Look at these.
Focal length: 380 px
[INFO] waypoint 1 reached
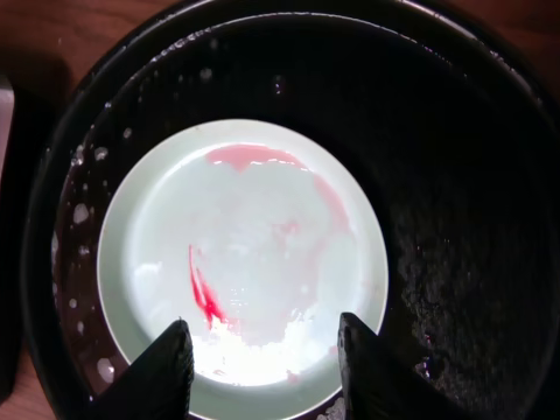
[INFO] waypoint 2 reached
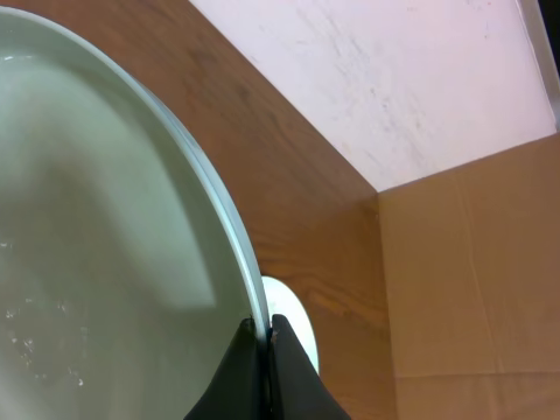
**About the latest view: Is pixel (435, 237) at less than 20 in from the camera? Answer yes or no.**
No

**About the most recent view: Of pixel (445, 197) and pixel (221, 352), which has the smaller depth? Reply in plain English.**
Pixel (221, 352) is nearer.

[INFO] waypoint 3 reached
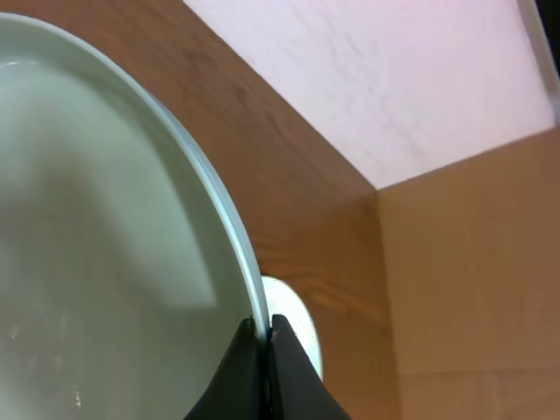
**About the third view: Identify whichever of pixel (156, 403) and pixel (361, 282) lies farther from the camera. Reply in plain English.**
Looks like pixel (361, 282).

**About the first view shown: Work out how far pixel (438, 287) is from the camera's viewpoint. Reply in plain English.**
Around 8.8 in.

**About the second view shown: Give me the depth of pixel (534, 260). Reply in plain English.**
Approximately 25.6 in.

